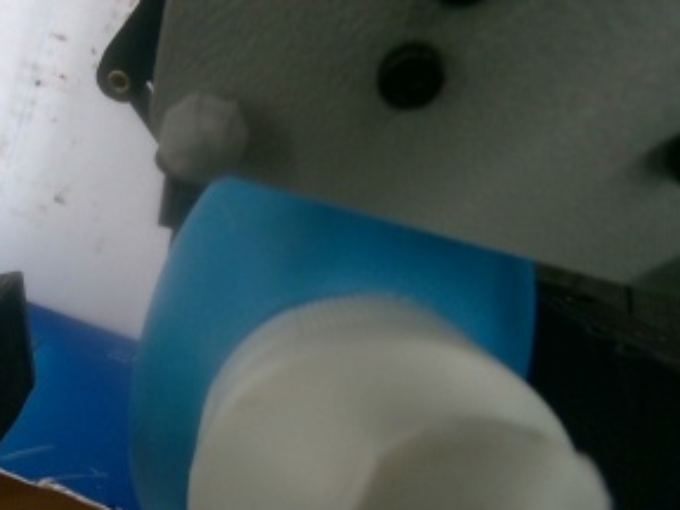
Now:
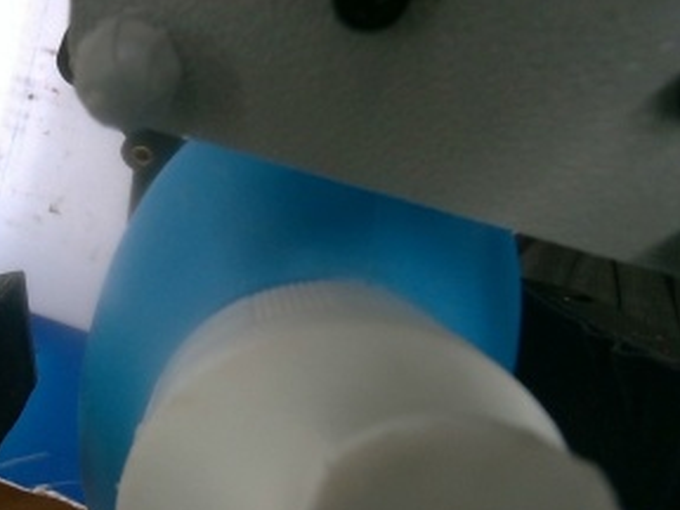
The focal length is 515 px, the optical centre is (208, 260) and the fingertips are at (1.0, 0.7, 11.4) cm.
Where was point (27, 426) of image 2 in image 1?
[30, 419]
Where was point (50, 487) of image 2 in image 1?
[55, 480]
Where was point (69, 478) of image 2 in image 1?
[75, 471]
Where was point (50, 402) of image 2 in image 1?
[55, 395]
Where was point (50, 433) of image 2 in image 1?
[54, 425]
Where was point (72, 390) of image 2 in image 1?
[78, 385]
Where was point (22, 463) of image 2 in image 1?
[26, 456]
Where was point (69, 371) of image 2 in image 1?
[74, 365]
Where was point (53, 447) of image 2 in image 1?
[57, 439]
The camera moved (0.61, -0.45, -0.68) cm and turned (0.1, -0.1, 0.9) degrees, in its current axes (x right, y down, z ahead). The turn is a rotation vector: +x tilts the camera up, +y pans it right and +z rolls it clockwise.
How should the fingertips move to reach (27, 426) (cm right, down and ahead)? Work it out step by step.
Match in image 1: (30, 419)
Lens distortion: small
Without the rotation = (30, 419) rotated by (-0.1, 0.1, -0.9) degrees = (33, 423)
Disparity in x = 33 − 27 = 6 px, too small to triangulate
Depth by eye ≈ 25.3 cm
Right of the camera = (x − centre x) × depth / focal length = (27 − 208) × 25.3 / 515 = -8.9 cm
Down from the camera = (y − centre y) × depth / focal length = (426 − 260) × 25.3 / 515 = 8.2 cm
Offset = (right, down, depth) − fingertips = (-8.9, 8.2, 25.3) − (1.0, 0.7, 11.4) = (-9.9, 7.5, 13.9) cm
Between the fingers? no
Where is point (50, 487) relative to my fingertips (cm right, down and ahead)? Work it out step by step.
Match in image 1: (55, 480)
Lens distortion: small
Without the rotation = (55, 480) rotated by (-0.1, 0.1, -0.9) degrees = (59, 483)
Disparity in x = 59 − 50 = 9 px, too small to triangulate
Depth by eye ≈ 22.1 cm
Right of the camera = (x − centre x) × depth / focal length = (50 − 208) × 22.1 / 515 = -6.8 cm
Down from the camera = (y − centre y) × depth / focal length = (487 − 260) × 22.1 / 515 = 9.7 cm
Offset = (right, down, depth) − fingertips = (-6.8, 9.7, 22.1) − (1.0, 0.7, 11.4) = (-7.8, 9.0, 10.7) cm
Between the fingers? no
